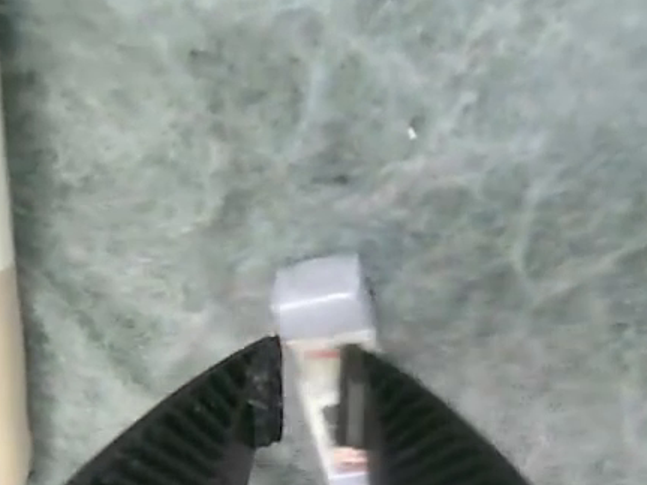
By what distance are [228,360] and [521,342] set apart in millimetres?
56

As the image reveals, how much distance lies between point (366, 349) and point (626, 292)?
0.049 meters

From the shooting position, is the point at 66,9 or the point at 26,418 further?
the point at 26,418

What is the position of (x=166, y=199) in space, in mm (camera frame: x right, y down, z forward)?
(-28, -8, 122)

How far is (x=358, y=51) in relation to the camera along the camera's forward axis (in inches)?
4.24

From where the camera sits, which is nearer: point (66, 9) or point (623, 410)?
point (66, 9)

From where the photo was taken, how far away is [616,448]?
0.457 feet

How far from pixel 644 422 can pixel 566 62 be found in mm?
77

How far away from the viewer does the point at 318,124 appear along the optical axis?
11.3 centimetres

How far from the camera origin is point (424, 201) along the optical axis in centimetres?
11.8

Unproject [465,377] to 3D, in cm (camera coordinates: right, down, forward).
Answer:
(2.8, 2.7, 13.4)

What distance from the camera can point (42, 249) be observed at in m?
0.128

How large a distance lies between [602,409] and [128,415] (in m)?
0.099

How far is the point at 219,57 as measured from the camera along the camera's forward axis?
110 millimetres

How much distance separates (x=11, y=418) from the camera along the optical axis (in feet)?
0.471

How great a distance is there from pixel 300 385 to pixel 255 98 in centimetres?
5.3

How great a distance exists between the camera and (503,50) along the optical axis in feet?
0.347

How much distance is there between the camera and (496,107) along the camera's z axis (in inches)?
4.32

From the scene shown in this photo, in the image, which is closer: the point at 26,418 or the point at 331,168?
the point at 331,168

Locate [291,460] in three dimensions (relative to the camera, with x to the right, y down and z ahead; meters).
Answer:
(-0.007, 0.048, 0.148)

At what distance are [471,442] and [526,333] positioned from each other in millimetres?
32
